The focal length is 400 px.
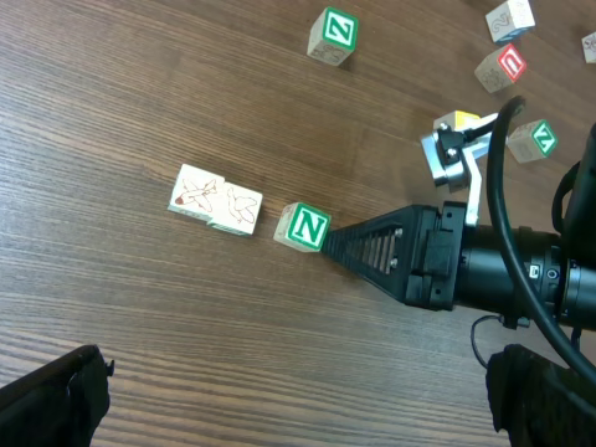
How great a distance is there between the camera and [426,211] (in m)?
0.255

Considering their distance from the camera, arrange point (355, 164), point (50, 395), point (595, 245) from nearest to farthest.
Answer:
point (50, 395) → point (595, 245) → point (355, 164)

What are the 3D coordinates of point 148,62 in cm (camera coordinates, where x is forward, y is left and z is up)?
(29.8, 11.0, 11.9)

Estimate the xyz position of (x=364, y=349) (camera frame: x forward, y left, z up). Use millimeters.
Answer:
(342, -57, -107)

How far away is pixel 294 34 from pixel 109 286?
249 millimetres

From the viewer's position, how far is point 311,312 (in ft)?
1.075

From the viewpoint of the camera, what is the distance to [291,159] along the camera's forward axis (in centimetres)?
33.2

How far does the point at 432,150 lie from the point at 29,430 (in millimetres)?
263

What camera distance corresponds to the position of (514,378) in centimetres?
8.7

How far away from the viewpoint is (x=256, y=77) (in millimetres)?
327

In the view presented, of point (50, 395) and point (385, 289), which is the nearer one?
point (50, 395)

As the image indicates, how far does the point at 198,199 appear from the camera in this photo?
0.898 feet

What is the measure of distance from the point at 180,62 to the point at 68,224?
143 millimetres

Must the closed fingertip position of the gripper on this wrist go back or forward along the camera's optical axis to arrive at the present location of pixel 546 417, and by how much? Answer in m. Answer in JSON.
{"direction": "back", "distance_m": 0.018}

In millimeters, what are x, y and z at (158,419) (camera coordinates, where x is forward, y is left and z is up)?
(282, 98, -137)

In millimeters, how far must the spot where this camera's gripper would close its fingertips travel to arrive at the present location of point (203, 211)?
196

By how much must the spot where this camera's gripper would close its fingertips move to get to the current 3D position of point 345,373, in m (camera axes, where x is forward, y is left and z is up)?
(0.239, -0.040, -0.091)

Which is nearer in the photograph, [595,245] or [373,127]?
[595,245]

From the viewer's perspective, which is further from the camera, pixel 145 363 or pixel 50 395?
pixel 145 363

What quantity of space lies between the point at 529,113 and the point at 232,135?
1.087ft

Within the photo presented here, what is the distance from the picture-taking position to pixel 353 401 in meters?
0.335

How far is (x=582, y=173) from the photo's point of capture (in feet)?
0.657

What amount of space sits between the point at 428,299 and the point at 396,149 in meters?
0.177

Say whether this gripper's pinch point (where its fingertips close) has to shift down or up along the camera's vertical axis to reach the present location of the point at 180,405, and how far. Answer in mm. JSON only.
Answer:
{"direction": "down", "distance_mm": 96}

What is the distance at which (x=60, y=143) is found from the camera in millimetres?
273

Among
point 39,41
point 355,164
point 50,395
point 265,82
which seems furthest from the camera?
point 355,164

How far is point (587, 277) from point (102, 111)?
32.4cm
